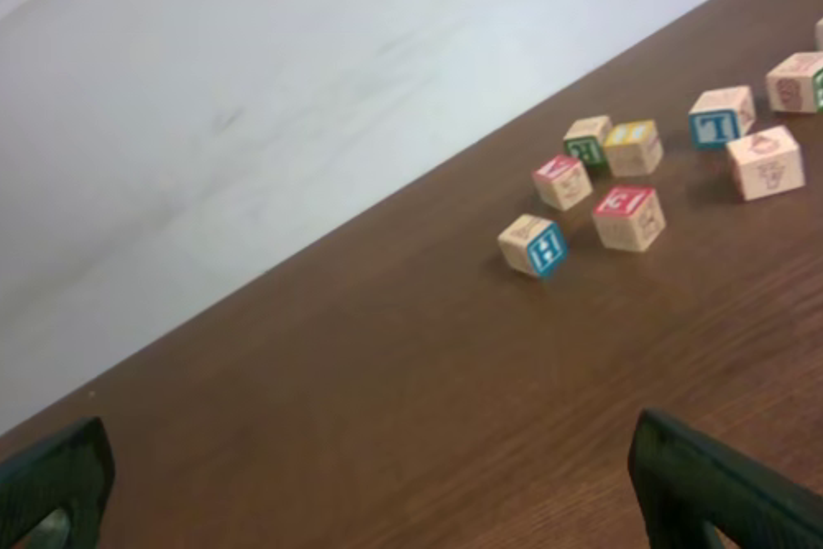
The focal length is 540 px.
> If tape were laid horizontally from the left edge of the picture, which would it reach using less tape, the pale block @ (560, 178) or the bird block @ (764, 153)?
the pale block
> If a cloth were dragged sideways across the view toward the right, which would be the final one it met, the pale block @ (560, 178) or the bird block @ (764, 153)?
the bird block
